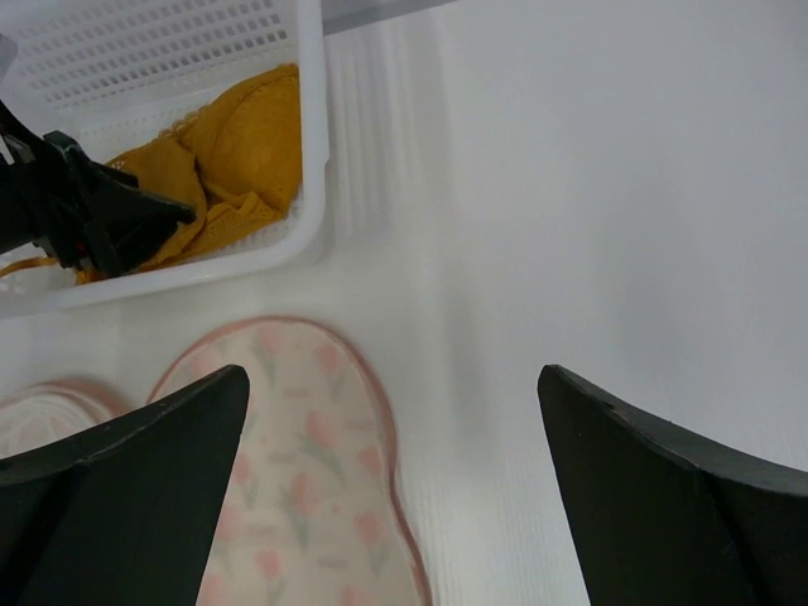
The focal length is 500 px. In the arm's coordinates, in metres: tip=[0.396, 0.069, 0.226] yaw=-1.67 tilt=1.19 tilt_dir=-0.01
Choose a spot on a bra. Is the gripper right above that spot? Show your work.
Bra: pixel (240, 145)
Going straight down, the gripper lands at: (464, 424)
Offset right in the image: about -0.171 m
Offset up in the image: about 0.224 m
Image right, in the arm's axes = (cos(yaw), sin(yaw)) = (cos(-1.67), sin(-1.67)) = (-0.099, -0.995)
Image up, in the arm's axes = (-sin(yaw), cos(yaw)) = (0.995, -0.099)
Move = offset right * image right + offset up * image up = -0.171 * (-0.099, -0.995) + 0.224 * (0.995, -0.099) = (0.240, 0.148) m
Goal = tip + move = (0.396, 0.069) + (0.240, 0.148) = (0.636, 0.217) m
Distance to move = sqrt(0.240^2 + 0.148^2) = 0.282 m
Lined up (within 0.02 m)? 0.282 >= 0.02, so no
